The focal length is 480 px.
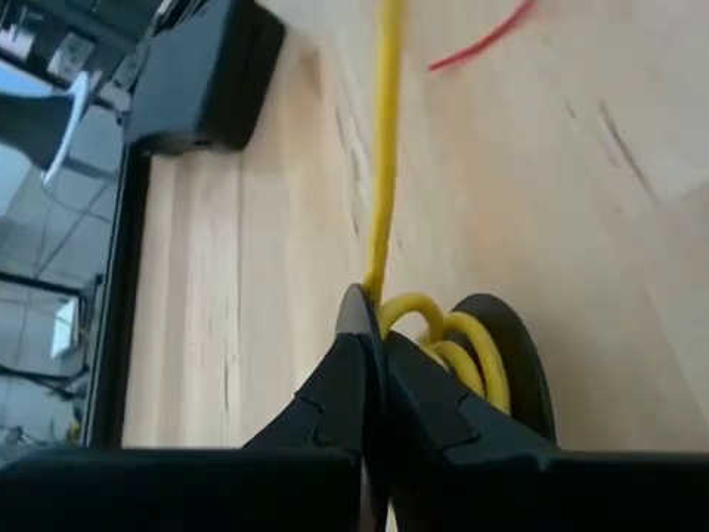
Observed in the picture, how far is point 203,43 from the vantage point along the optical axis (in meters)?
0.286

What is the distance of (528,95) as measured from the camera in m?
0.148

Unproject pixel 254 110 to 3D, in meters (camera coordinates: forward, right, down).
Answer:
(0.273, -0.058, -0.089)

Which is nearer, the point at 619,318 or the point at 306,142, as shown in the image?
the point at 619,318

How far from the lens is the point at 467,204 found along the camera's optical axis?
15.3 centimetres

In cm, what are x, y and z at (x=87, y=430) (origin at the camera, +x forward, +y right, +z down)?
(30.1, -17.5, 10.8)

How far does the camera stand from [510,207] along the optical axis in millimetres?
142

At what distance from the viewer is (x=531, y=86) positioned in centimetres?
14.8

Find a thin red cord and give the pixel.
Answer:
[480, 46]

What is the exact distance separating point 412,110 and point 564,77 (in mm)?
56

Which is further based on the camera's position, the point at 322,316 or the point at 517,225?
the point at 322,316

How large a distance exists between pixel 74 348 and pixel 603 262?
2.786m

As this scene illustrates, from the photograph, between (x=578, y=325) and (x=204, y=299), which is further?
(x=204, y=299)

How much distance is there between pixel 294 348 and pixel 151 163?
0.269 meters

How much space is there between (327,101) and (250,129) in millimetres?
70

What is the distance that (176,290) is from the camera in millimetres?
287

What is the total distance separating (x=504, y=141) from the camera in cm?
14.9

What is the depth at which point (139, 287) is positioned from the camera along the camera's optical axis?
1.103 ft
